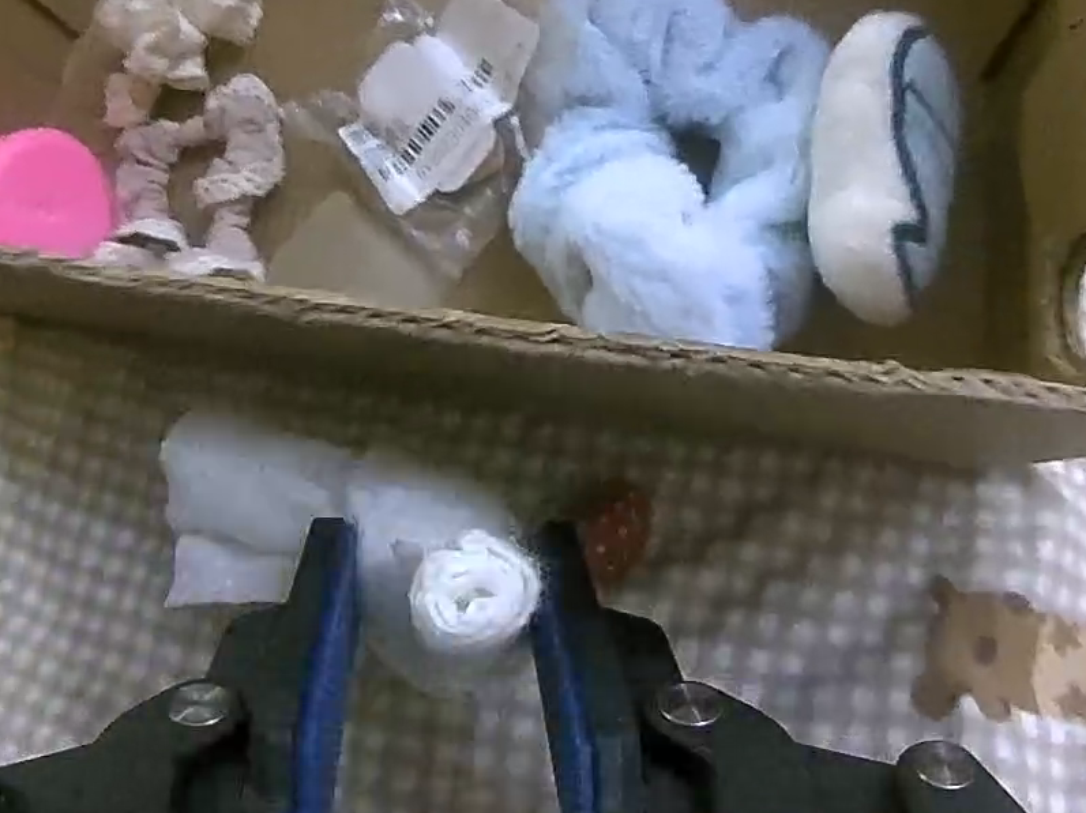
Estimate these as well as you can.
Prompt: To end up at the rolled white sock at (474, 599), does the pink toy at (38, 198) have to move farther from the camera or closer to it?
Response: Closer.

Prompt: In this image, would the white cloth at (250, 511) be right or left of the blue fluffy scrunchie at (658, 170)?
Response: Left.

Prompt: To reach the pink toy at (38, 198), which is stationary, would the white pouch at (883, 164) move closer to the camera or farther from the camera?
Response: Farther.

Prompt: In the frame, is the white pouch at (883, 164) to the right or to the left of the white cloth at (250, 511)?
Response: Right.

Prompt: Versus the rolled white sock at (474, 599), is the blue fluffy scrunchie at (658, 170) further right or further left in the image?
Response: Right.

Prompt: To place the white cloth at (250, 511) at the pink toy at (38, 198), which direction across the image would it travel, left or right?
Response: Left.

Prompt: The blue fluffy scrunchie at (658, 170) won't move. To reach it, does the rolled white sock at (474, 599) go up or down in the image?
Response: Up.

